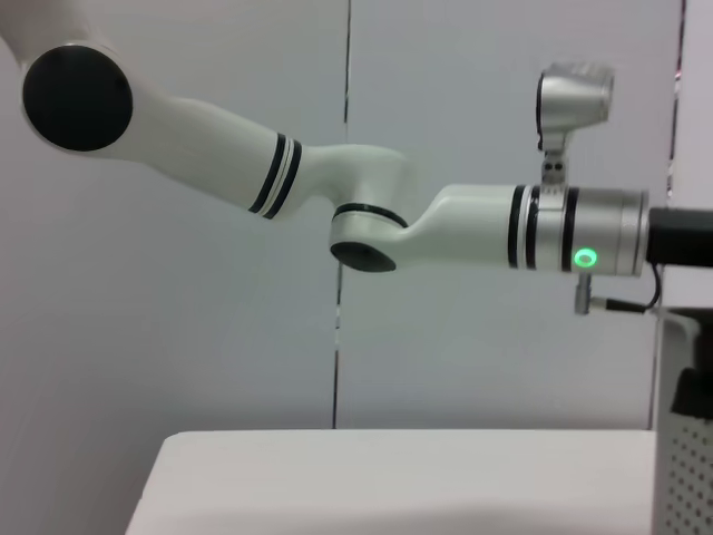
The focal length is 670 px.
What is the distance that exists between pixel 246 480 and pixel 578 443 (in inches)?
15.64

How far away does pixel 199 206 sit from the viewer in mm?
796

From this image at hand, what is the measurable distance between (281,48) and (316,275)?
10.60 inches

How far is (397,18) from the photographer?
0.790m

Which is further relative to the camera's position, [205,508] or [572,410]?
[572,410]

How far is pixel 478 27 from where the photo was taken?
0.803m

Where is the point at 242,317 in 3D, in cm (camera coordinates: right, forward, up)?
(-14.8, 82.3, -5.8)

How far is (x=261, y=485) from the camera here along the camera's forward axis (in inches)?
25.80

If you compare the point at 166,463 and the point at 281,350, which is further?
the point at 281,350

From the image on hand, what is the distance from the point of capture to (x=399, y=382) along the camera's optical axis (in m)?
0.857

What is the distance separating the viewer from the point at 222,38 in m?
0.770

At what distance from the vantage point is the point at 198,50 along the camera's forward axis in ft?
2.523

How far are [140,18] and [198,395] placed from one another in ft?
1.447

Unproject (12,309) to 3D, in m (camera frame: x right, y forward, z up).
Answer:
(-0.405, 0.787, -0.046)

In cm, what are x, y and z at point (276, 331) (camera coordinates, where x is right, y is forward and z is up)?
(-10.7, 83.1, -7.7)

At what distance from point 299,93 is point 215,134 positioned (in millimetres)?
354

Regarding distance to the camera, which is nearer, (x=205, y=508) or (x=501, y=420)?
(x=205, y=508)

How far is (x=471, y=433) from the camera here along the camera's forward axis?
2.711 feet

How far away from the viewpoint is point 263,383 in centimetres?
83.6

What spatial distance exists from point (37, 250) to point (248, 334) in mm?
260

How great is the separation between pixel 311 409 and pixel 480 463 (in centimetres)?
22.5
